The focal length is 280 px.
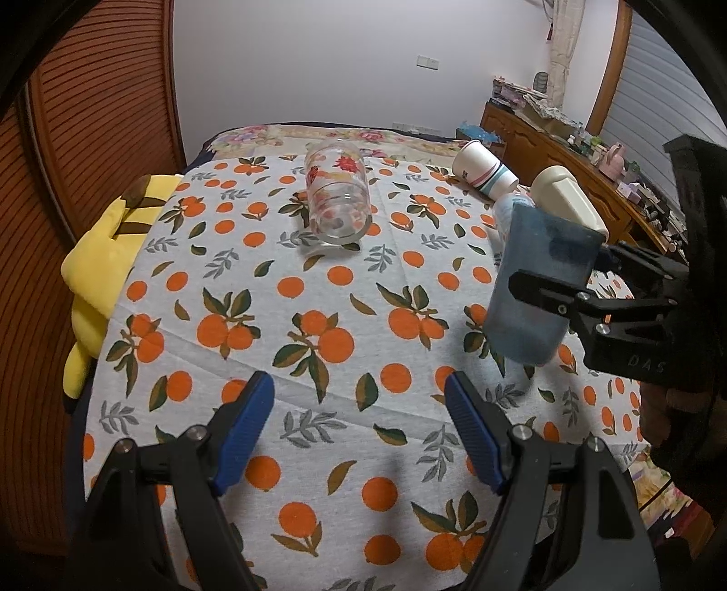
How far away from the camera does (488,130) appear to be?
1.823 meters

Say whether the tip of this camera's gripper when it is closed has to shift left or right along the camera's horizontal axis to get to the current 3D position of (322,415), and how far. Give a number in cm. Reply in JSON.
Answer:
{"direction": "left", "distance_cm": 2.3}

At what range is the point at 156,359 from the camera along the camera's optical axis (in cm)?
15.6

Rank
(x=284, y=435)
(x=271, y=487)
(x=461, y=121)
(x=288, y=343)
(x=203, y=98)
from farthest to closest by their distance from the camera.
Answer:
1. (x=461, y=121)
2. (x=203, y=98)
3. (x=288, y=343)
4. (x=284, y=435)
5. (x=271, y=487)

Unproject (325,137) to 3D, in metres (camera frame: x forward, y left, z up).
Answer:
(1.089, 0.159, 0.739)

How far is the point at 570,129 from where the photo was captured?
1.209m

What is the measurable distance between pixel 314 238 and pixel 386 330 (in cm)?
11.1

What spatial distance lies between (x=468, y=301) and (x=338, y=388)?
136 mm

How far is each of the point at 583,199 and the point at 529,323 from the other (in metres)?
0.308

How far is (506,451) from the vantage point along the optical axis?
6.5cm

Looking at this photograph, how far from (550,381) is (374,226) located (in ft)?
0.732

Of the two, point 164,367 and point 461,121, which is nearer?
point 164,367

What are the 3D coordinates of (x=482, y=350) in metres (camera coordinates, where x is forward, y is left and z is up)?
(0.203, -0.095, -0.038)

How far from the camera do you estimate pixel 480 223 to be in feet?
1.038

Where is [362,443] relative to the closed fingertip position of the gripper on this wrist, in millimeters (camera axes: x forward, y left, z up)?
(20, -1, -48)

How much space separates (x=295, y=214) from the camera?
0.883 ft

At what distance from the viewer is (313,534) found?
4.41 inches

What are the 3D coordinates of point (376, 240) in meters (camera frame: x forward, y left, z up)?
(0.262, -0.015, 0.059)

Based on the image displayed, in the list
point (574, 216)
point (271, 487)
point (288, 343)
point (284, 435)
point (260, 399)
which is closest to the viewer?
point (260, 399)

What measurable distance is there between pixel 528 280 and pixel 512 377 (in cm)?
9.4

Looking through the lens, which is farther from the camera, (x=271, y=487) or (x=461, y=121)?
(x=461, y=121)

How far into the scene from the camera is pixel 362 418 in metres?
0.160

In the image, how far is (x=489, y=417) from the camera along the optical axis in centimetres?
8.0

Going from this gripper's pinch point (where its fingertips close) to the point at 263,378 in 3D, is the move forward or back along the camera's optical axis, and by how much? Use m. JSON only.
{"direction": "back", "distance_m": 0.021}

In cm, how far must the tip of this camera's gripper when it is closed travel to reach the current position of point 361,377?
4.8

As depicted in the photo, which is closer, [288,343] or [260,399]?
[260,399]

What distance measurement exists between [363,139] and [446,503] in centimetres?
132.3
